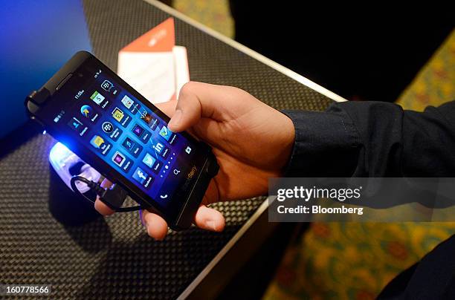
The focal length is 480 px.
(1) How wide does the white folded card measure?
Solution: 6.8cm
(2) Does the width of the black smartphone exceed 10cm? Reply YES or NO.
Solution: NO
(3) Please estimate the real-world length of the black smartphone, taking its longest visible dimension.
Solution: 13.1cm
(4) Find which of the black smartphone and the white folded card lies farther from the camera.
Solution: The white folded card
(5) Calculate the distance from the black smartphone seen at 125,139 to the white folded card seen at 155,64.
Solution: 11.0cm
